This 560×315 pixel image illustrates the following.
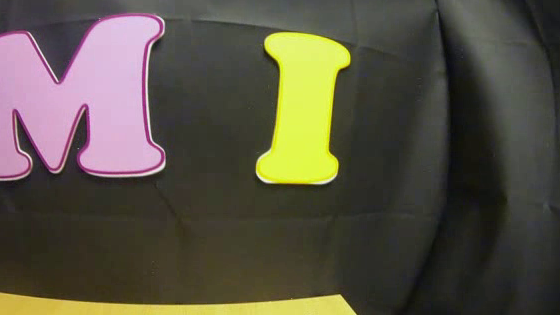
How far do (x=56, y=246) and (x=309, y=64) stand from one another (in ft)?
1.983

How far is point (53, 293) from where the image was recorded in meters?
0.486

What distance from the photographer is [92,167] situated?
0.455 meters

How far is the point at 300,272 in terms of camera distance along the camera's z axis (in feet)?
2.017

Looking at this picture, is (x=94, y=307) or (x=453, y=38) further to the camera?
(x=453, y=38)

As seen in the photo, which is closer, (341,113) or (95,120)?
(95,120)

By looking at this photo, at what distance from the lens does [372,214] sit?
24.93 inches

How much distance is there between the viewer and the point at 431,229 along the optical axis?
2.265ft

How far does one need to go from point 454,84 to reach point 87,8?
2.491 feet

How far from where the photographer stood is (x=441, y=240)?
2.167 ft

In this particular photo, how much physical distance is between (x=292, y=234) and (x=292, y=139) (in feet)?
0.668

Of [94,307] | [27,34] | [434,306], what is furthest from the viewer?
[434,306]

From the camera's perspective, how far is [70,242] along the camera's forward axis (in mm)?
473

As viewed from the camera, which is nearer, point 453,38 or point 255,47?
point 255,47

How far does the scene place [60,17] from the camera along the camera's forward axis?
0.399 metres

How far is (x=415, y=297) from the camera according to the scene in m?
0.680

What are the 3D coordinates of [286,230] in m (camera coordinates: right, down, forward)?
(0.015, 0.154, 0.585)

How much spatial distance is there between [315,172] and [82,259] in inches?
18.97

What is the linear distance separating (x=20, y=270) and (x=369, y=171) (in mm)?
759

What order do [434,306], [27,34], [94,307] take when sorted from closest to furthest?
[27,34], [94,307], [434,306]

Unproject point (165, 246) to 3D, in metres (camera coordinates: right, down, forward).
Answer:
(-0.206, 0.182, 0.528)

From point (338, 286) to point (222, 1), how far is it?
68.7 centimetres

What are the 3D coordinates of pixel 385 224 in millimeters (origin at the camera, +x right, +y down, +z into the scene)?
(233, 153, 648)
